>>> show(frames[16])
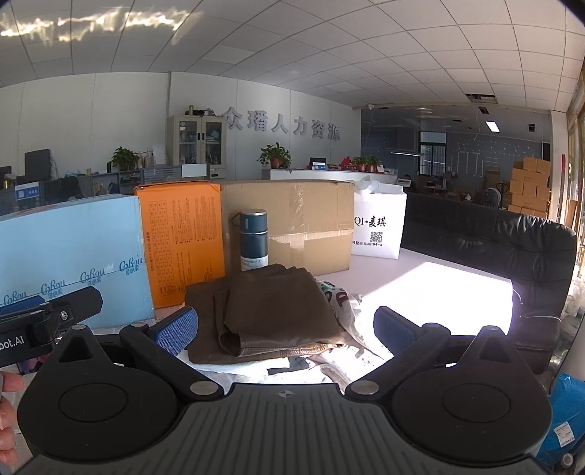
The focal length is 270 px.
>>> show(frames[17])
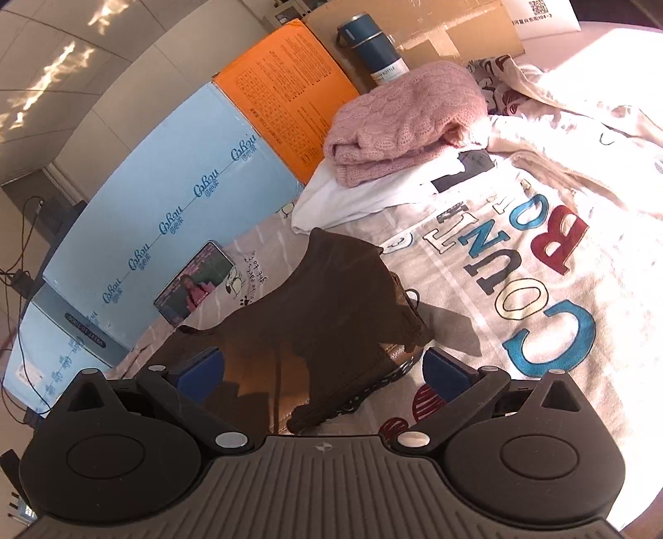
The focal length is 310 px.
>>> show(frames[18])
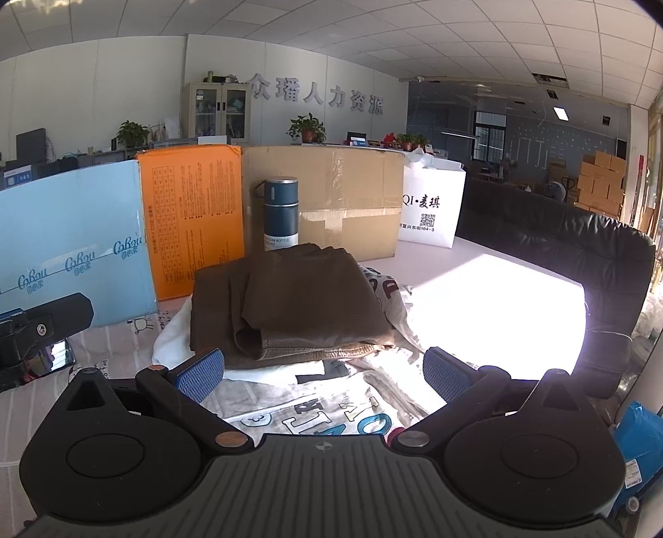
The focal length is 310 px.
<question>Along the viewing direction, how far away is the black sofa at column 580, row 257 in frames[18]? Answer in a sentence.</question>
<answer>In camera coordinates, the black sofa at column 580, row 257 in frames[18] has a depth of 121.2 cm.</answer>
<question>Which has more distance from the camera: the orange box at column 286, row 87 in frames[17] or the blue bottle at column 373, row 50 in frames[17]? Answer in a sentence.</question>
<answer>Of the pair the blue bottle at column 373, row 50 in frames[17] and the orange box at column 286, row 87 in frames[17], the one farther out is the orange box.</answer>
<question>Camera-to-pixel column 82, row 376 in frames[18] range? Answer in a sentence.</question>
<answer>The distance between the lens and pixel column 82, row 376 in frames[18] is 6.9 cm.</answer>
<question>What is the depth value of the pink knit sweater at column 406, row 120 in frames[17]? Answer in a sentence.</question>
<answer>The pink knit sweater at column 406, row 120 in frames[17] is at a depth of 29.5 cm.</answer>
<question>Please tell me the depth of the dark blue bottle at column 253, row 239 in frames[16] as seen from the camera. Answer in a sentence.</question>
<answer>The dark blue bottle at column 253, row 239 in frames[16] is at a depth of 61.8 cm.</answer>
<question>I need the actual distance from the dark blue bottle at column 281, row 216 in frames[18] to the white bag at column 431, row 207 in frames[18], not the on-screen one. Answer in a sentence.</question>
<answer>The distance separating the dark blue bottle at column 281, row 216 in frames[18] and the white bag at column 431, row 207 in frames[18] is roughly 51.0 cm.</answer>
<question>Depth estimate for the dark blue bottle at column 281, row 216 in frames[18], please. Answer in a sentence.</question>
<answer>The dark blue bottle at column 281, row 216 in frames[18] has a depth from the camera of 55.5 cm.</answer>
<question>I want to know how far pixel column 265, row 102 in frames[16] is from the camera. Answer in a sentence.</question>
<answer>From the look of it, pixel column 265, row 102 in frames[16] is 443.9 cm from the camera.</answer>
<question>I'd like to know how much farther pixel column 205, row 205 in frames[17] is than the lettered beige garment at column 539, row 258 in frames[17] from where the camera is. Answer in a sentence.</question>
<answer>The depth of pixel column 205, row 205 in frames[17] minus the depth of the lettered beige garment at column 539, row 258 in frames[17] comes out to 31.7 cm.</answer>
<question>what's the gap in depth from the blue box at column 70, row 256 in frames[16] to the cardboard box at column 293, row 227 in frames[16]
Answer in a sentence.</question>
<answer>Relative to the camera, the cardboard box at column 293, row 227 in frames[16] is deeper than the blue box at column 70, row 256 in frames[16] by 36.1 cm.</answer>
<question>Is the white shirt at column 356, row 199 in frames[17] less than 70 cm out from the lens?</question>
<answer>yes</answer>
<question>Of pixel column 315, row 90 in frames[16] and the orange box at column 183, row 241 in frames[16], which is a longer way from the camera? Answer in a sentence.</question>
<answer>Between pixel column 315, row 90 in frames[16] and the orange box at column 183, row 241 in frames[16], the greater distance from the camera belongs to pixel column 315, row 90 in frames[16].</answer>
